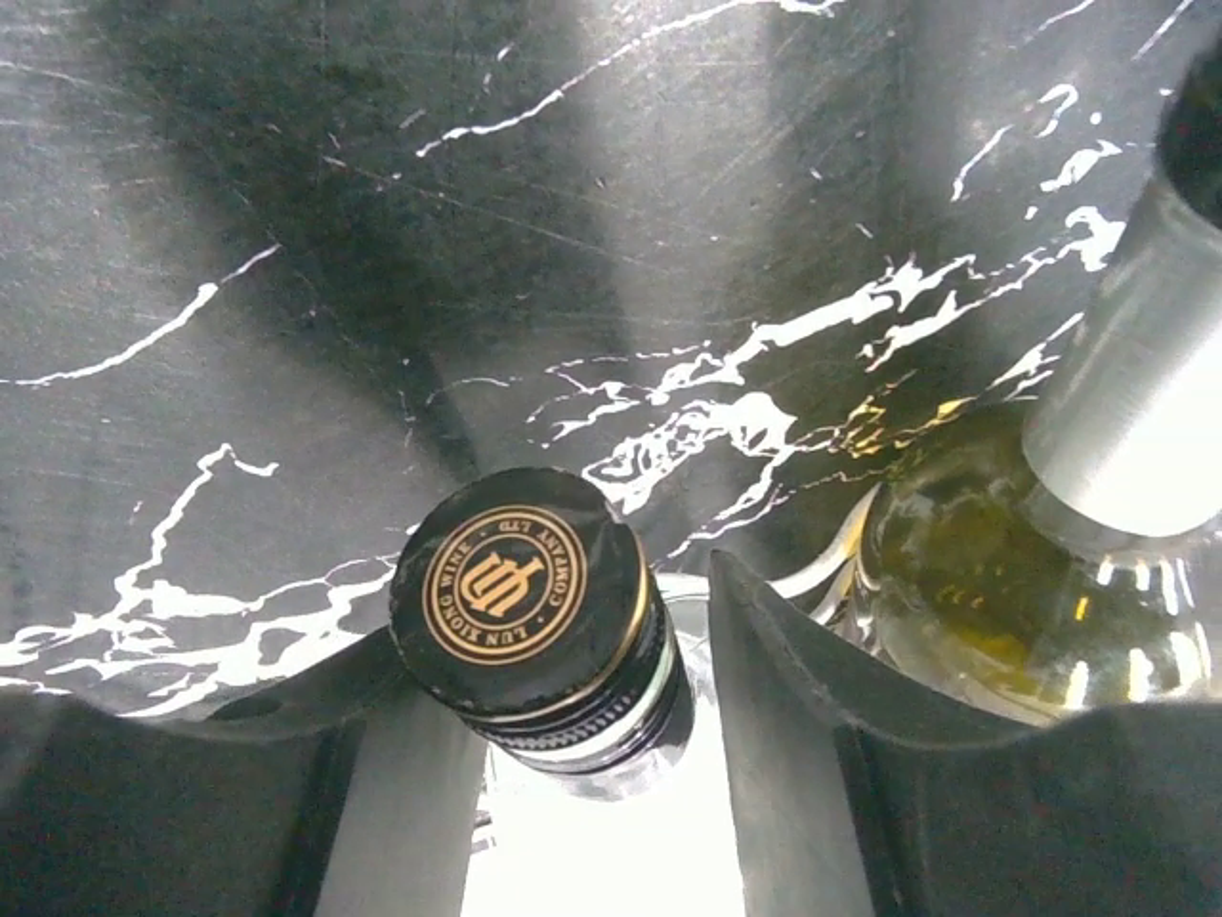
distance from the gold logo at <506, 577> to the bottle at <1037, 554>	97mm.
the gold logo at <506, 577> width across	18mm.
the gold logo at <506, 577>/the bottle at <1037, 554> closer to camera	The gold logo.
